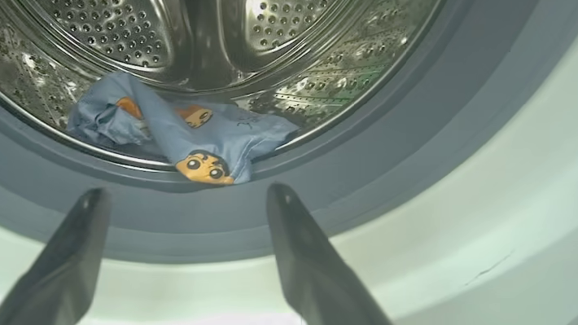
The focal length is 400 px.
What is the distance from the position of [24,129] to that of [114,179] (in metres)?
0.068

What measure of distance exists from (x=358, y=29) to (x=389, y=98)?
249mm

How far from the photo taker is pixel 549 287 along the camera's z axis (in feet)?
0.903

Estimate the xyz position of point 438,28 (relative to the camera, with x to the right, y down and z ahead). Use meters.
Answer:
(0.077, -0.071, 0.231)

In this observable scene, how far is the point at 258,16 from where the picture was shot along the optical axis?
0.482 m

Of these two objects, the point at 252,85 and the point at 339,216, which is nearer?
the point at 339,216

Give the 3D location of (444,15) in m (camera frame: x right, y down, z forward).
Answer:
(0.079, -0.077, 0.226)

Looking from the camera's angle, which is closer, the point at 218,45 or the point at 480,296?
the point at 480,296

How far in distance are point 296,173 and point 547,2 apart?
0.493 feet

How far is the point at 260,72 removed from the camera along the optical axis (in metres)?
0.523

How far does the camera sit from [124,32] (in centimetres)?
45.8

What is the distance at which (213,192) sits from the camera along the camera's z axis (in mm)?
265

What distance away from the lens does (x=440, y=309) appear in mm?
276

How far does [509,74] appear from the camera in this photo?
195 millimetres

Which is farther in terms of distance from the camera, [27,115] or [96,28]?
[96,28]

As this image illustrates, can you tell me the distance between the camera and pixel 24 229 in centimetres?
20.1

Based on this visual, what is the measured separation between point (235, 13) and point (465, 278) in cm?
35.6

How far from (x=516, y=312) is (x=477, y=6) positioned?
0.190 meters

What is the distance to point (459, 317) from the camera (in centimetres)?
28.3

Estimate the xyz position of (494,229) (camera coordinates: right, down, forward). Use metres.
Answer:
(0.109, 0.035, 0.253)

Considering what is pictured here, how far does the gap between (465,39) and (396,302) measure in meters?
0.159
